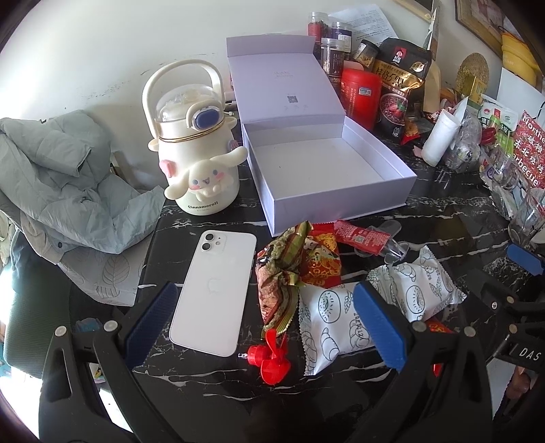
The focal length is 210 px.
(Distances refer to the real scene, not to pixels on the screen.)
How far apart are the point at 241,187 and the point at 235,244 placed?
0.12 m

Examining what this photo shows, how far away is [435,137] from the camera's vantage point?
329 mm

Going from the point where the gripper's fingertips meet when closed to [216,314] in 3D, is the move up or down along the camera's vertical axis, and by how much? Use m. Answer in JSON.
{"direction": "down", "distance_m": 0.061}

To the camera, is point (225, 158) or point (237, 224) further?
point (237, 224)

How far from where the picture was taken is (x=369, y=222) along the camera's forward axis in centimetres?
26.8

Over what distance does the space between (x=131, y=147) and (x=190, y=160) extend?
0.70 metres

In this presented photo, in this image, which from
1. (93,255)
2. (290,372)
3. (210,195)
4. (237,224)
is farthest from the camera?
(93,255)

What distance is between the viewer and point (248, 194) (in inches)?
12.42

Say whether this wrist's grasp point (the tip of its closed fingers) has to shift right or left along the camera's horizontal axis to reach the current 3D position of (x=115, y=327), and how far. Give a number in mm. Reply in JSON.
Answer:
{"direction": "left", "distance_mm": 60}

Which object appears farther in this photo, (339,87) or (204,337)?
(339,87)

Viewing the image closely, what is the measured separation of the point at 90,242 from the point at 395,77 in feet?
3.03

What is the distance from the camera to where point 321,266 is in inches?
8.00

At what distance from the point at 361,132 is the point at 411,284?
0.31 m

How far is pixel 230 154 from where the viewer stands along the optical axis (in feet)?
0.70

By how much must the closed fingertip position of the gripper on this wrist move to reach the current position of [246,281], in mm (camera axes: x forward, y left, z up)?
(83, 20, -32)

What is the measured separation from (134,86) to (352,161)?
2.374ft

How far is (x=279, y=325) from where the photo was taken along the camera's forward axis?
16.7 cm

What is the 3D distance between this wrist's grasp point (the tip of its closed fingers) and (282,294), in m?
0.04

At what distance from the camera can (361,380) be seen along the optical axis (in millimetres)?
140

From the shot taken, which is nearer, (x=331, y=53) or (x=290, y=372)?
(x=290, y=372)

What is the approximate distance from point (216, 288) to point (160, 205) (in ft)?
1.77

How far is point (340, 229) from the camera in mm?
245

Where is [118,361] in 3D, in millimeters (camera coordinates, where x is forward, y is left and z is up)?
(42, 47, -46)

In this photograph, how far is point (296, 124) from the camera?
1.269ft

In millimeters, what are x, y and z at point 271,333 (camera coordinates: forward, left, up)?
(147, -5, -91)

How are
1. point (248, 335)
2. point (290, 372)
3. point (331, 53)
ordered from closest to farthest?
point (290, 372) → point (248, 335) → point (331, 53)

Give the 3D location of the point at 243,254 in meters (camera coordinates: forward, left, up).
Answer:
(0.236, 0.026, -0.041)
